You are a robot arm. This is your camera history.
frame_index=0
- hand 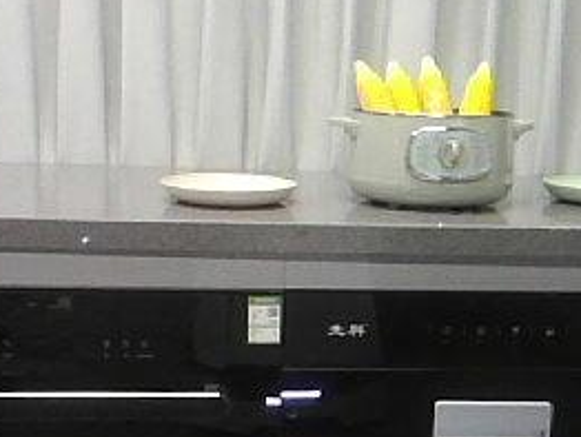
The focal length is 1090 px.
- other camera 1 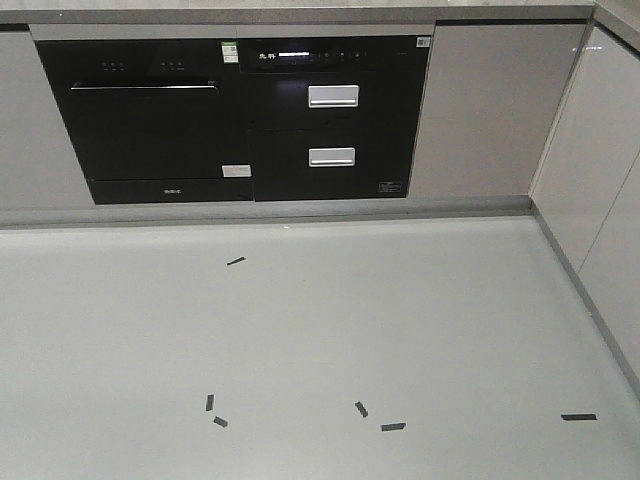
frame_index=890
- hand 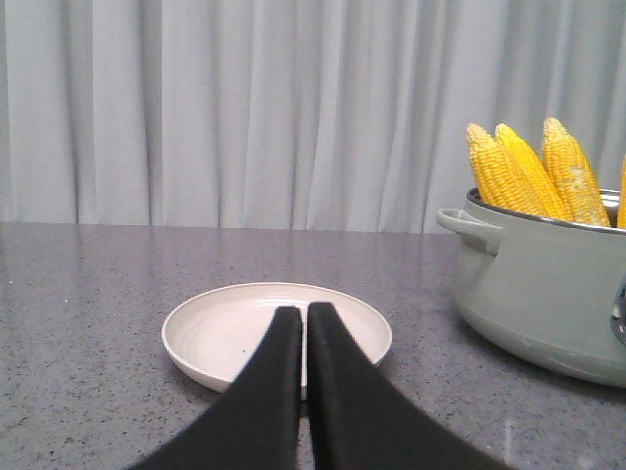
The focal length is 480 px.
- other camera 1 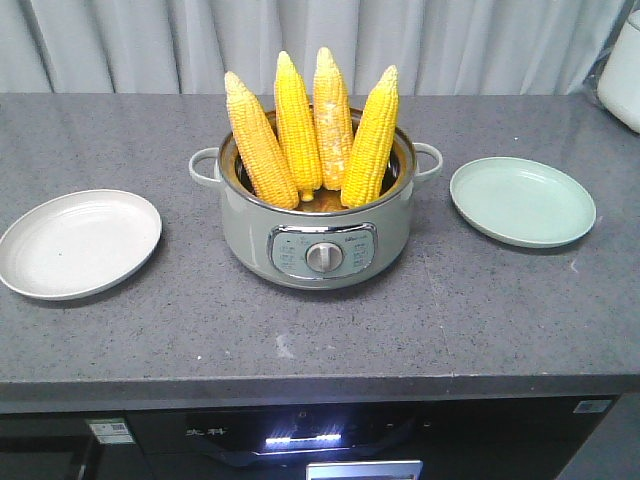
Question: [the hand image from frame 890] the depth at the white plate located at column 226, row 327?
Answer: 45 cm.

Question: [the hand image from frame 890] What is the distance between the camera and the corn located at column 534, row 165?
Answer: Around 52 cm.

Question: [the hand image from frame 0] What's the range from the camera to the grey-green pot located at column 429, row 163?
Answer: The depth is 151 cm.

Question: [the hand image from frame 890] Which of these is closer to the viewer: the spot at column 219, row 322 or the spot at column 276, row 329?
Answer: Closer: the spot at column 276, row 329

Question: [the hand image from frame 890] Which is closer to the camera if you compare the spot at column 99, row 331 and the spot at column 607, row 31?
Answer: Pretty sure it's the spot at column 99, row 331.

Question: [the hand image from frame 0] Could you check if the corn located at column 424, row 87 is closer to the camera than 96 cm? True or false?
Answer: false

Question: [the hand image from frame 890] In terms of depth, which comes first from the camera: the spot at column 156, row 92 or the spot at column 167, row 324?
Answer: It's the spot at column 167, row 324.

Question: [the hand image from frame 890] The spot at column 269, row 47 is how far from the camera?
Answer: Maybe 79 cm.

